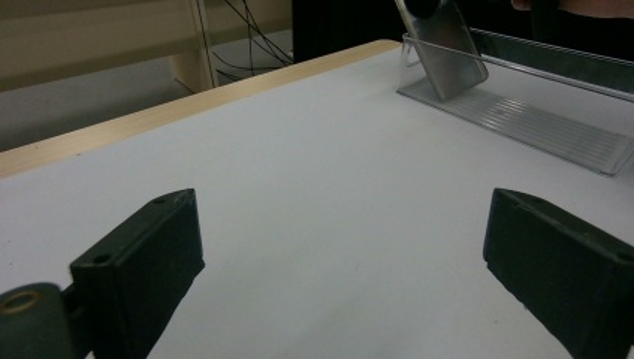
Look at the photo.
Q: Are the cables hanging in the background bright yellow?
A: No, they are dark.
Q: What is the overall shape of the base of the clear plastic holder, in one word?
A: Rectangular
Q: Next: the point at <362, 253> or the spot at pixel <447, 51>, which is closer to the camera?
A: point at <362, 253>
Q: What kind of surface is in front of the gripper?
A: It is a flat white tabletop with a light wood edge.
